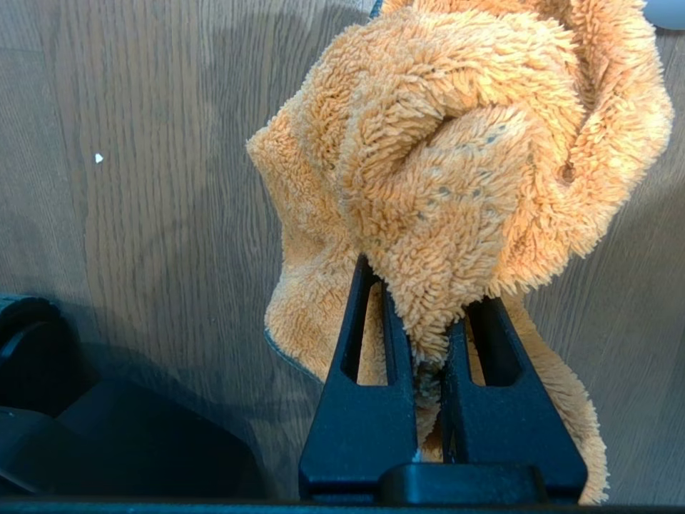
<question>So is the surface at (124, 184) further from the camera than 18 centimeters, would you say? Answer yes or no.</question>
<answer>yes</answer>
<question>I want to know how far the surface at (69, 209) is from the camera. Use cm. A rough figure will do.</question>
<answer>roughly 44 centimeters</answer>
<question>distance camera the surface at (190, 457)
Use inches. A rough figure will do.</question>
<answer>roughly 19 inches</answer>
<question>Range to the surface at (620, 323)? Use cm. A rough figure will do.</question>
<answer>roughly 42 centimeters</answer>
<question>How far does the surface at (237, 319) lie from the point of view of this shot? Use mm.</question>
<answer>roughly 477 millimeters</answer>
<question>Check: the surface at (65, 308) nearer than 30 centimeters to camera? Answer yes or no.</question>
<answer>no</answer>
